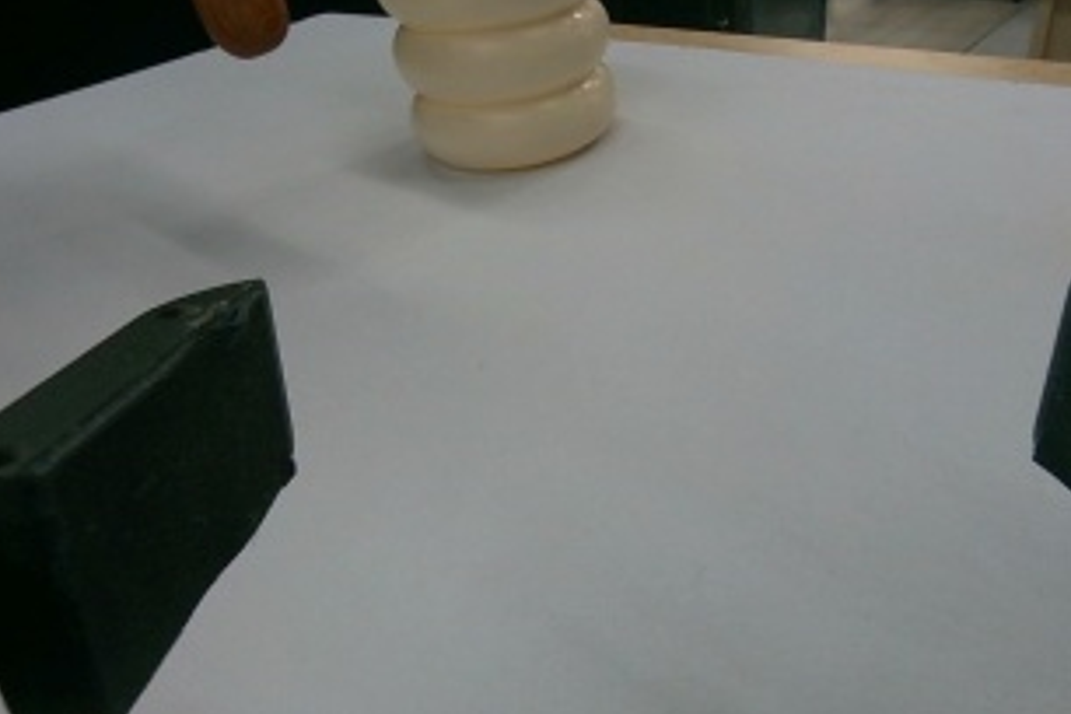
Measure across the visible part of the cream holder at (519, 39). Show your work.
True size ≈ 9.8 cm
Edges: (394, 53), (606, 30)
Size in the image = sqrt((606 - 394)^2 + (53 - 30)^2) = 213 px
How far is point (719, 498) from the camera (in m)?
0.184
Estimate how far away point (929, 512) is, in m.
0.173
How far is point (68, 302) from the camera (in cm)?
30.5
